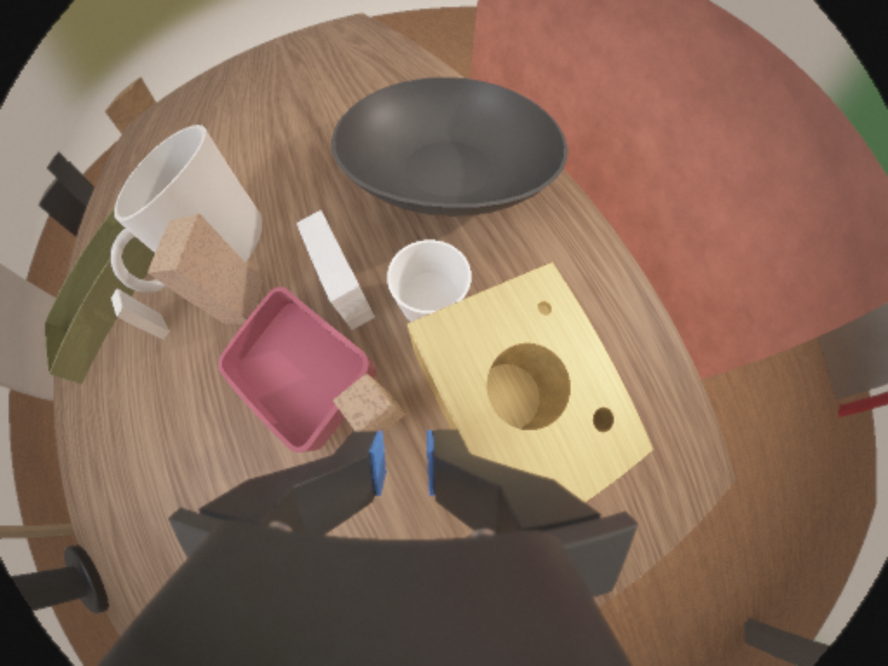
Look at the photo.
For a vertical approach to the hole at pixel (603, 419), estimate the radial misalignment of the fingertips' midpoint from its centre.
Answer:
approximately 4 inches
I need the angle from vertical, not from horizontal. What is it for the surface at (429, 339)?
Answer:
approximately 90°
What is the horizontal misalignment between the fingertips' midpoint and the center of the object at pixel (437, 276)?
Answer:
approximately 4 inches
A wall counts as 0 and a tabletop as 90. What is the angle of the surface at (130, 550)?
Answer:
approximately 90°
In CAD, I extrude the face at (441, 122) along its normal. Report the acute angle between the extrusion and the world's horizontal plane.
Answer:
approximately 54°
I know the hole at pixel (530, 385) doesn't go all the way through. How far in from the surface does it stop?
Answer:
approximately 2 inches
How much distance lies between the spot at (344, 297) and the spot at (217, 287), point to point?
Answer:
approximately 3 inches
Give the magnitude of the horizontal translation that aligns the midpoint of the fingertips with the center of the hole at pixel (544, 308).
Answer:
approximately 4 inches
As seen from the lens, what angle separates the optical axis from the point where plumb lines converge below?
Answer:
approximately 18°
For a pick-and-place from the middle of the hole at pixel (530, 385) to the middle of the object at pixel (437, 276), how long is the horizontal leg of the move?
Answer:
approximately 3 inches
